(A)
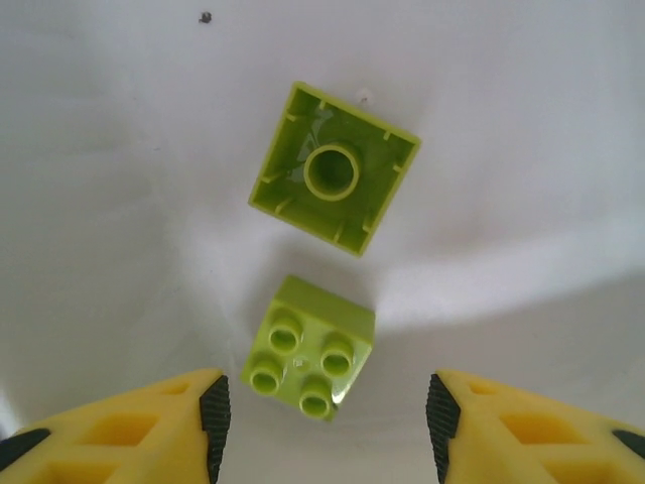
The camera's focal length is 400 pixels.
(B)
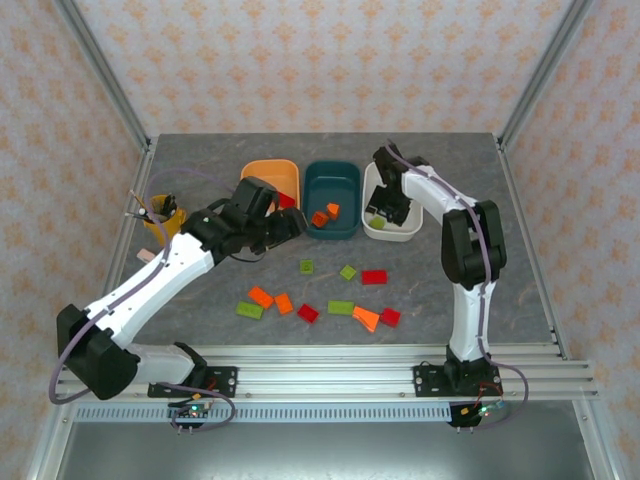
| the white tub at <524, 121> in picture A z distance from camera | 10.3 centimetres |
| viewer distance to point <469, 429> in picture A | 6.8 centimetres |
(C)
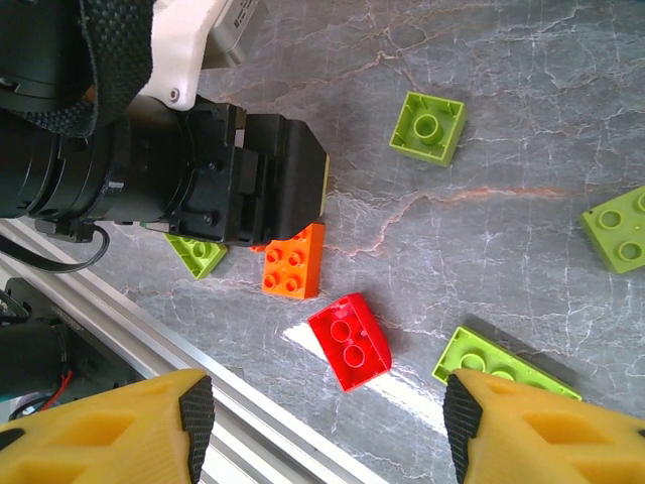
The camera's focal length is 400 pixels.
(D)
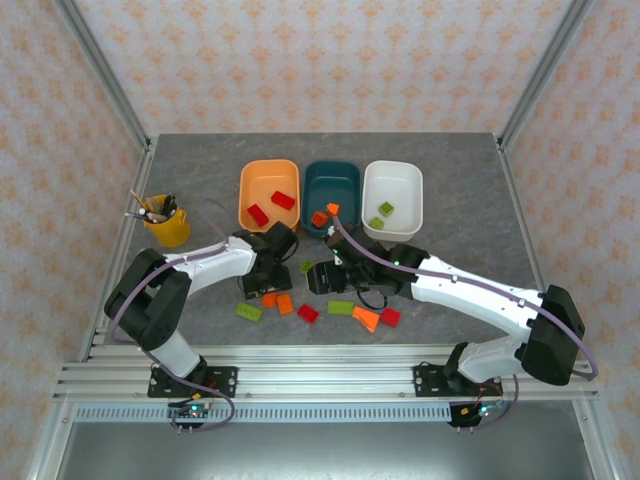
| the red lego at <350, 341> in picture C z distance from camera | 23.1 centimetres |
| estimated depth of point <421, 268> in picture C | 23.2 centimetres |
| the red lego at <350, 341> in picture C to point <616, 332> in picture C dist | 13.5 centimetres |
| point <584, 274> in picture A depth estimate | 11.3 centimetres |
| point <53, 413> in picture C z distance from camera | 6.8 centimetres |
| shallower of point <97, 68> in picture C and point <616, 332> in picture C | Point <97, 68> in picture C |
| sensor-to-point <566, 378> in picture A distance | 12.0 centimetres |
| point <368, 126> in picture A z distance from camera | 9.7 centimetres |
